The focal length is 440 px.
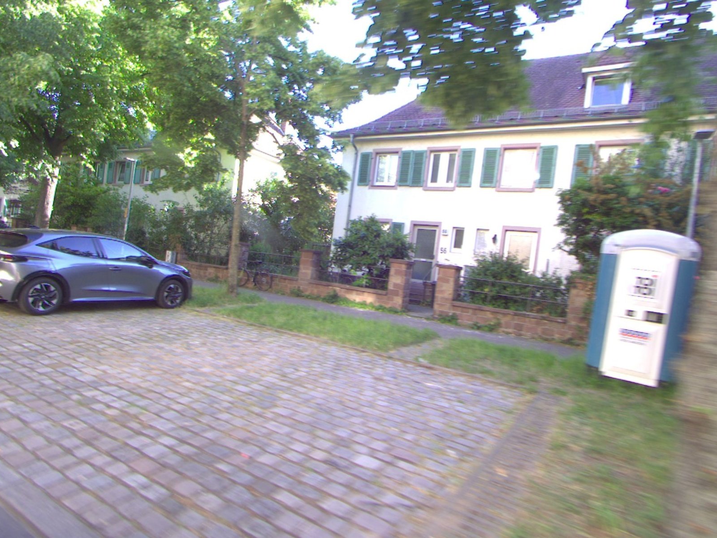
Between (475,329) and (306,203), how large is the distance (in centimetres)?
548

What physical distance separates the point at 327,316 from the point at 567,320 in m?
5.74

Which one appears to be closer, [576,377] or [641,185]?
[641,185]

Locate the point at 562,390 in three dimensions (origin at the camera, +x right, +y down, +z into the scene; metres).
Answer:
(2.82, 1.61, 6.07)

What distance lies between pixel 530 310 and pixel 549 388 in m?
5.48

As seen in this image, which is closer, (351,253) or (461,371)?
(461,371)

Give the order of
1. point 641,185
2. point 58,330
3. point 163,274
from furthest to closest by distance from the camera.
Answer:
point 163,274
point 58,330
point 641,185

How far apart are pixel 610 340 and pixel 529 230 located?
8.84m

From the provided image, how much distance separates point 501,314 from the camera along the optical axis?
1132 cm

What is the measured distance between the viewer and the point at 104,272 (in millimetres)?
8323

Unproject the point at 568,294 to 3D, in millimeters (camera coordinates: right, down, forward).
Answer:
(5499, 644, 11579)

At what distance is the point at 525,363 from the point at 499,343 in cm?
214

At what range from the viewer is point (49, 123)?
1760cm

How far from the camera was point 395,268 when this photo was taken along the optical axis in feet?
42.7

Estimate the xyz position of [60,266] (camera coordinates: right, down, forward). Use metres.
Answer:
(-5.16, -0.05, 7.63)

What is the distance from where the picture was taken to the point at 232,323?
8.83 metres

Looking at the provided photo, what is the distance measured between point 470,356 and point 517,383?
50.3 inches

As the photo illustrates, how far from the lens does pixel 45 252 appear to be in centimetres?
753

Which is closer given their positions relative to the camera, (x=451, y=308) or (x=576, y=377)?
(x=576, y=377)

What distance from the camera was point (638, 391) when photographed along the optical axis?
6.40 metres

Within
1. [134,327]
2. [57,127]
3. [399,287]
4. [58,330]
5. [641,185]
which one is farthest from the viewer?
[57,127]

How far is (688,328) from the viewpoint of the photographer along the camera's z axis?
6.25 metres

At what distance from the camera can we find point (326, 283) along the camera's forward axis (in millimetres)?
14185
